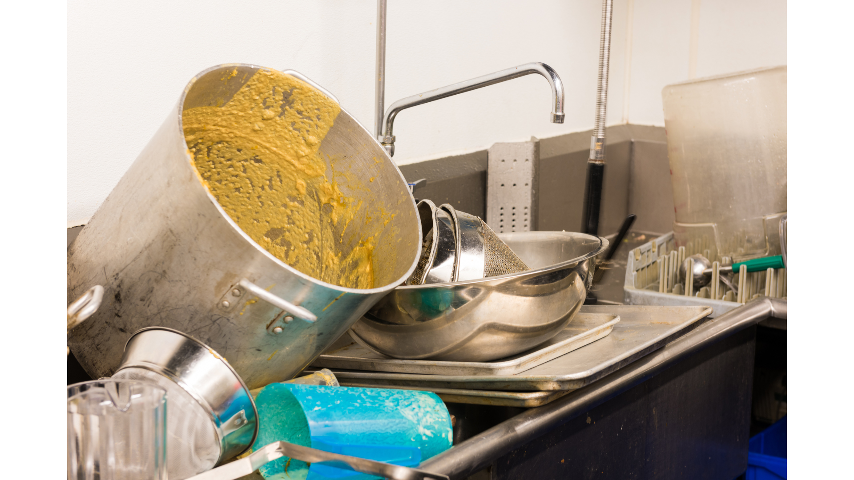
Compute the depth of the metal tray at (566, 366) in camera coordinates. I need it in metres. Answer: 1.519 metres
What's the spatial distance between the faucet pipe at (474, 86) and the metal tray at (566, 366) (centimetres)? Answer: 49.7 centimetres
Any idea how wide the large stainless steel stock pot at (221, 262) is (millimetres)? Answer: 377 millimetres
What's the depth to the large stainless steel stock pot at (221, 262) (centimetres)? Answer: 125.4 centimetres
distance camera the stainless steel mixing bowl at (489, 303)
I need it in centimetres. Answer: 146.4 centimetres
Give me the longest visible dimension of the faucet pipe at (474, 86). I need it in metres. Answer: 0.288 metres
